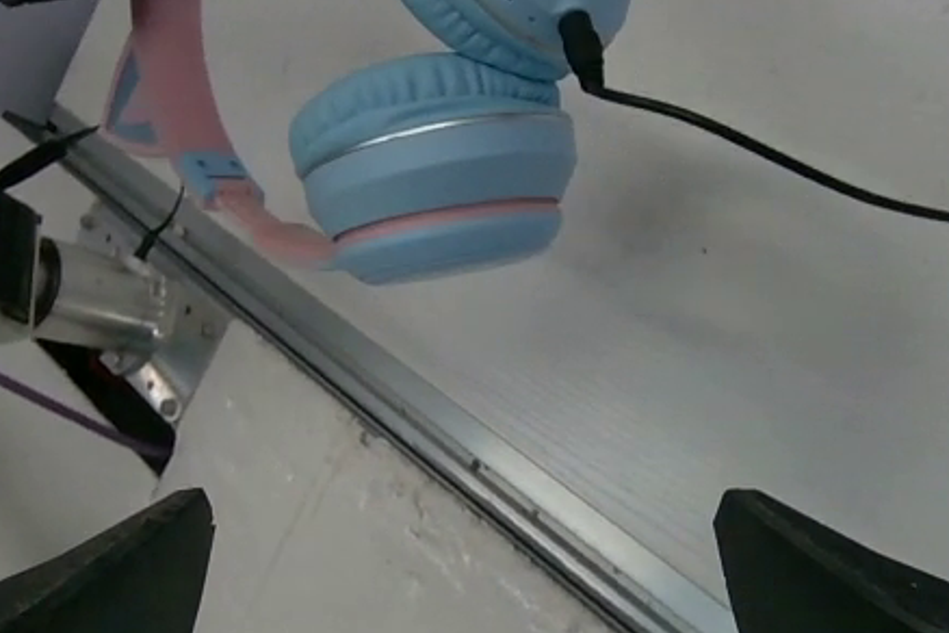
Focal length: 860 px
Ignore everything else; how wide is the blue ear cup seen at <434, 161>? No need to be exact. Spell it out.

Three inches

Give the depth of the blue ear cup seen at <434, 161> relative to the camera. No need to be exact. Spell it out.

Nine inches

